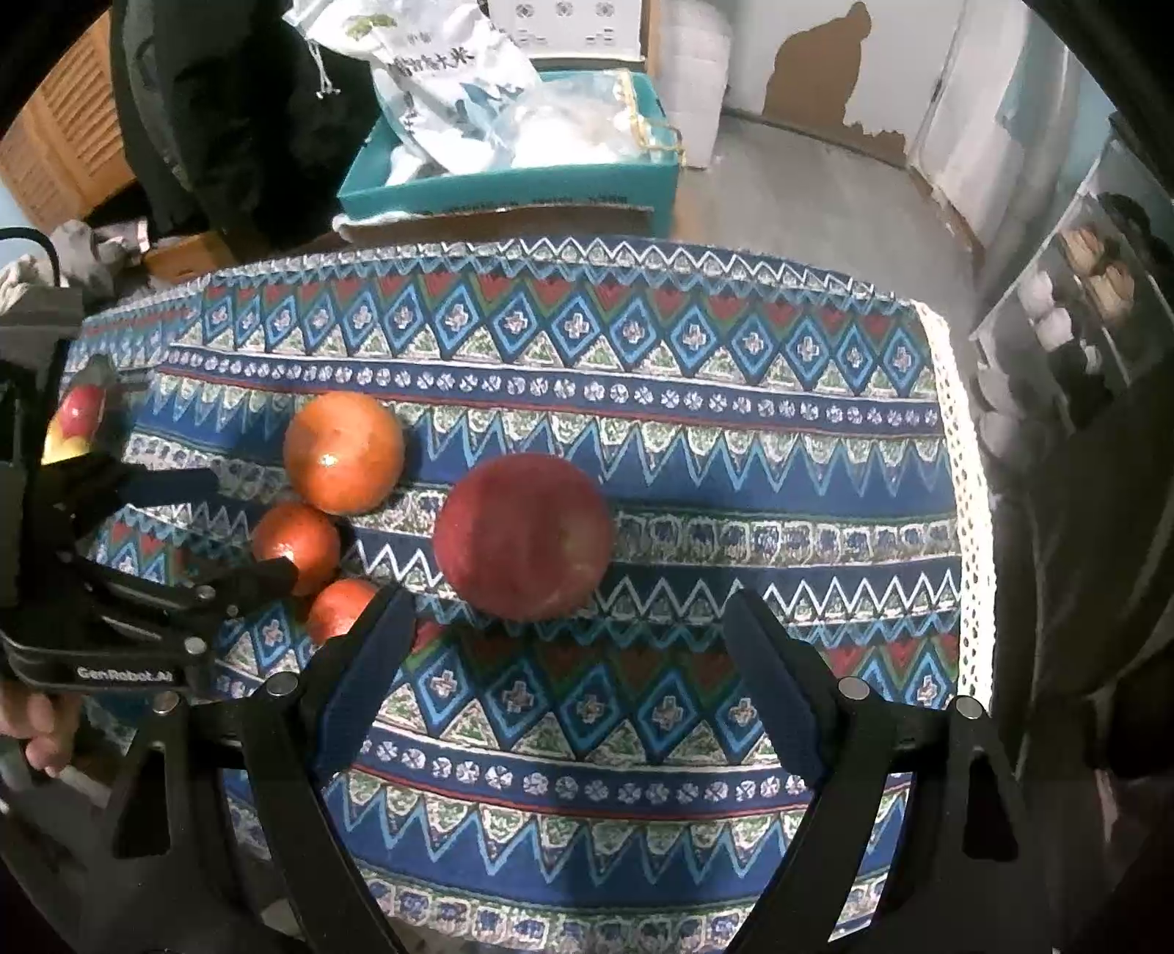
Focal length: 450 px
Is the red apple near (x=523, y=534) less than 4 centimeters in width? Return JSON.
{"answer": false}
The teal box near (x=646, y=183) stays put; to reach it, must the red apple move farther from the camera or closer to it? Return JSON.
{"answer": "farther"}
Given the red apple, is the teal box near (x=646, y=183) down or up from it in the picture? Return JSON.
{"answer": "up"}
